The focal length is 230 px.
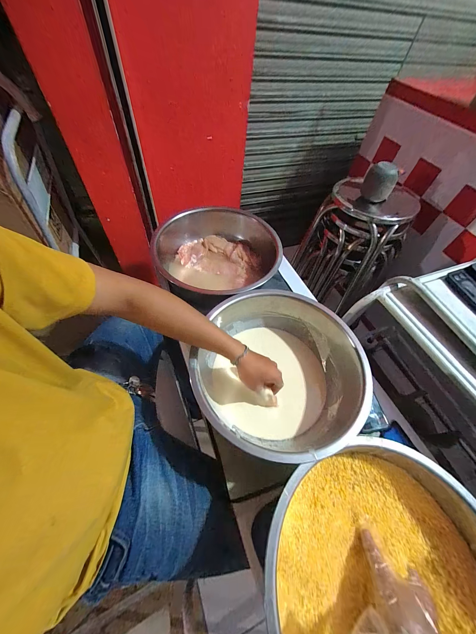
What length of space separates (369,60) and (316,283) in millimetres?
1031

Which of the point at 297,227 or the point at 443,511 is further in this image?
the point at 297,227

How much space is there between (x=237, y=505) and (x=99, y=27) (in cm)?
108.9

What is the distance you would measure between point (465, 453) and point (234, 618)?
3.281 feet

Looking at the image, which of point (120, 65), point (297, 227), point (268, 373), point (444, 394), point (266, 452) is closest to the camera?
point (266, 452)

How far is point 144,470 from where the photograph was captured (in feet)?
1.38

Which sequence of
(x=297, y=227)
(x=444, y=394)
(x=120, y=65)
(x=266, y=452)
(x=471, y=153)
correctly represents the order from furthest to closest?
(x=297, y=227) → (x=444, y=394) → (x=471, y=153) → (x=120, y=65) → (x=266, y=452)

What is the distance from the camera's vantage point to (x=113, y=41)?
0.55m

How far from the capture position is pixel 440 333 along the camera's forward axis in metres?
0.52

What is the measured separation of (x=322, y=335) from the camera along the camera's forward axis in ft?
1.92

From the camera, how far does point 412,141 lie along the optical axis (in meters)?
0.87

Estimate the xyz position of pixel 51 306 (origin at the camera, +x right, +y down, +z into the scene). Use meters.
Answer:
(-0.219, -0.012, 0.272)

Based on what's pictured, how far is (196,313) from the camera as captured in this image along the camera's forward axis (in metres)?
0.42

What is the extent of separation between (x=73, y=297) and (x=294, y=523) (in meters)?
0.47

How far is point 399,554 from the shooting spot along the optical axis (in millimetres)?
375

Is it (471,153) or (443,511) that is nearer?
(443,511)

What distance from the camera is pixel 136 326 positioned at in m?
0.61

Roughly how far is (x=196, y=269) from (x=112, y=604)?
90.6 centimetres

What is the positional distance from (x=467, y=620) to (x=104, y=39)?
4.264 ft

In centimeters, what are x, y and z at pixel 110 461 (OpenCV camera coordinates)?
(-19.0, 21.5, 34.5)

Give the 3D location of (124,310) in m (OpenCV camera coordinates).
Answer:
(-0.180, -0.010, 0.367)

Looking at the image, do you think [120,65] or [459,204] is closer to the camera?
[120,65]

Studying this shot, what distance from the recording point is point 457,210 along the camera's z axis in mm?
803
